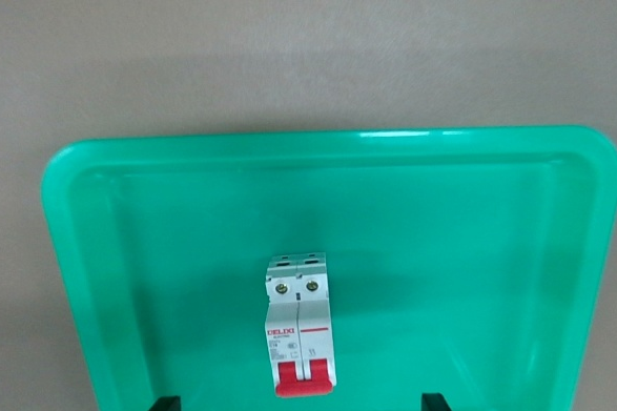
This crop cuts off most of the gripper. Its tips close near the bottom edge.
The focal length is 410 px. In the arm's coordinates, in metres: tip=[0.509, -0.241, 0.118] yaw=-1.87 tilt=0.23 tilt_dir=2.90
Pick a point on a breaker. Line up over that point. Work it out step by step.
Breaker: pixel (299, 328)
Going straight down, the gripper lands at: (305, 327)
Error right in the image ~ -0.004 m
Error up in the image ~ -0.001 m
Image right, in the arm's axes = (cos(yaw), sin(yaw)) = (cos(-1.87), sin(-1.87)) = (-0.295, -0.956)
Image up, in the arm's axes = (-sin(yaw), cos(yaw)) = (0.956, -0.295)
Move = error right * image right + error up * image up = -0.004 * (-0.295, -0.956) + (-0.001) * (0.956, -0.295) = (0.000, 0.004) m
New position = tip + move = (0.509, -0.241) + (0.000, 0.004) = (0.509, -0.237) m
Distance to move = sqrt(0.000**2 + 0.004**2) = 0.004 m
Lined up already (within 0.02 m)? 0.004 < 0.02, so yes
